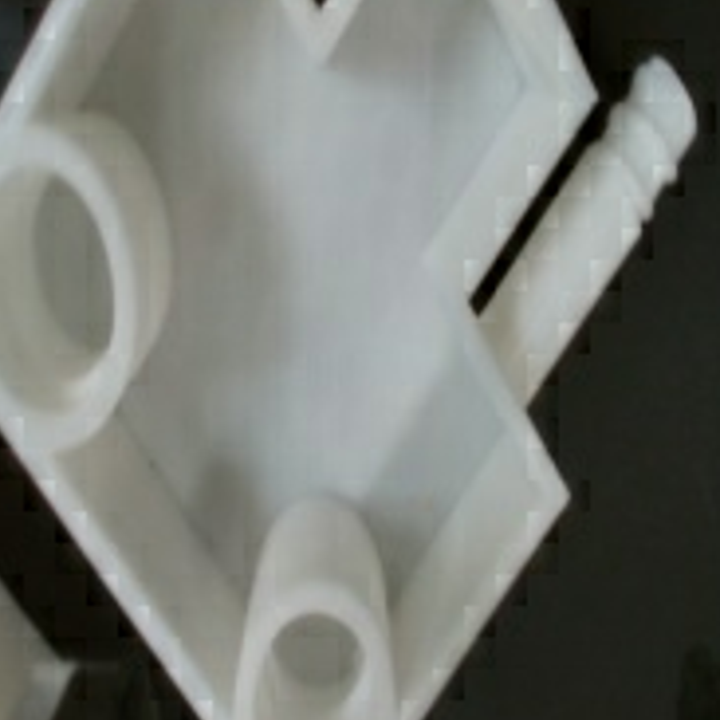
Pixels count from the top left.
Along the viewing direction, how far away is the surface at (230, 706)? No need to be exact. ~5 inches
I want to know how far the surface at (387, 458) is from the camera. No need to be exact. ~6 inches
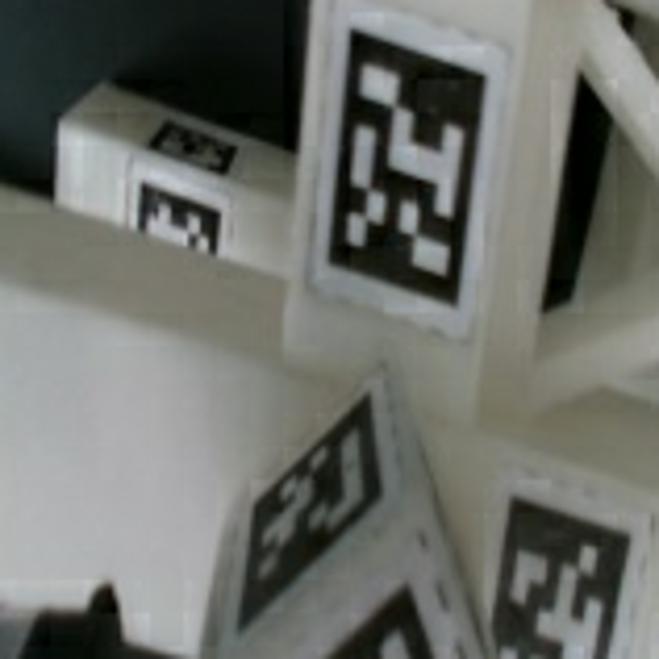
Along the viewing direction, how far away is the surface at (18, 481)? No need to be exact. ~4 inches
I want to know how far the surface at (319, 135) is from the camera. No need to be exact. ~4 inches
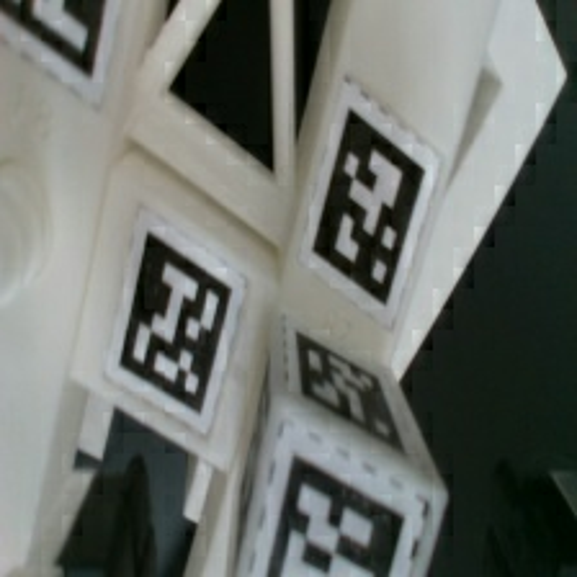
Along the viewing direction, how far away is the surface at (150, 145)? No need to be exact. ~4 inches
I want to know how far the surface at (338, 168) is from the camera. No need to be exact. ~4 inches
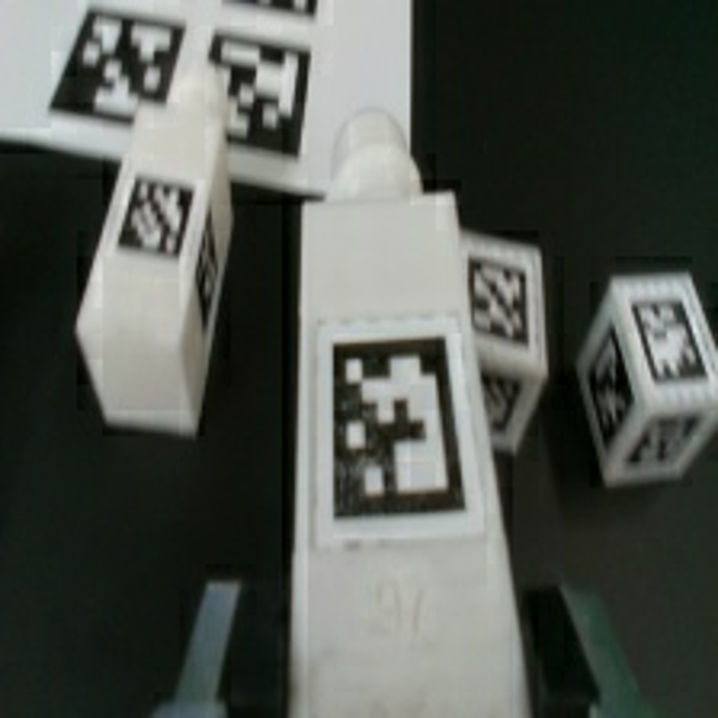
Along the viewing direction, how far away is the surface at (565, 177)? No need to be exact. ~9 inches
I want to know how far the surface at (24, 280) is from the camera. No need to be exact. ~7 inches
